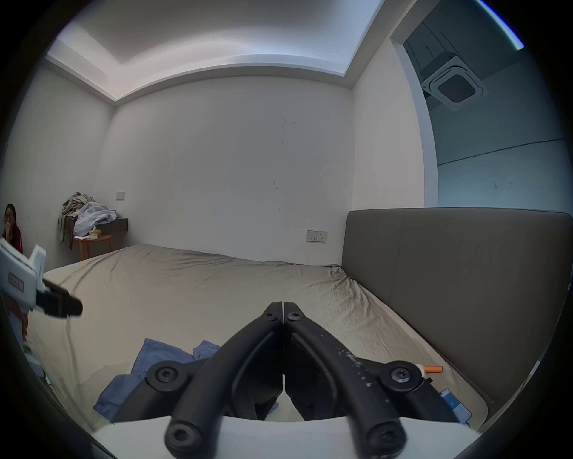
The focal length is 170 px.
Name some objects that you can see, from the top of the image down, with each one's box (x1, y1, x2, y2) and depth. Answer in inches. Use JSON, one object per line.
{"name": "white wall socket", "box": [306, 230, 318, 242], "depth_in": 55.5}
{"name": "white wall socket", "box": [316, 231, 327, 243], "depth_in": 55.7}

